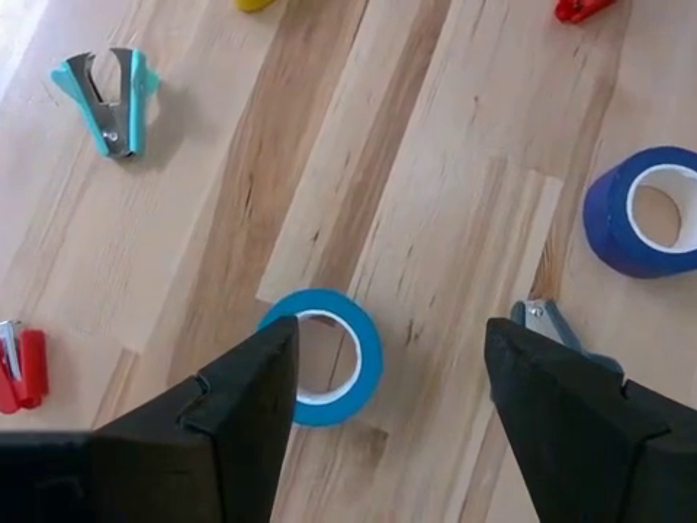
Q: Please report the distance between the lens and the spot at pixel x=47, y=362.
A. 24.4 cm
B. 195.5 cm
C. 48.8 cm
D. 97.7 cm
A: A.
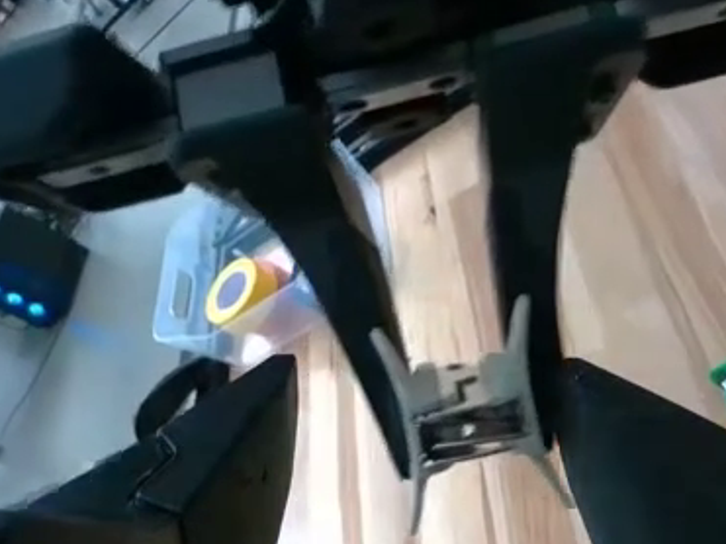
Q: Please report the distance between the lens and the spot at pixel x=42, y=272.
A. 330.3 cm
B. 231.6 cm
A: A.
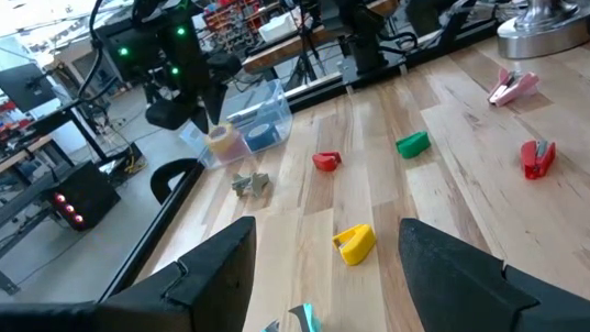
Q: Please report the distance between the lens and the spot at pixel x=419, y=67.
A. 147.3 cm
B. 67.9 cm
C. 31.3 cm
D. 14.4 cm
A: B.
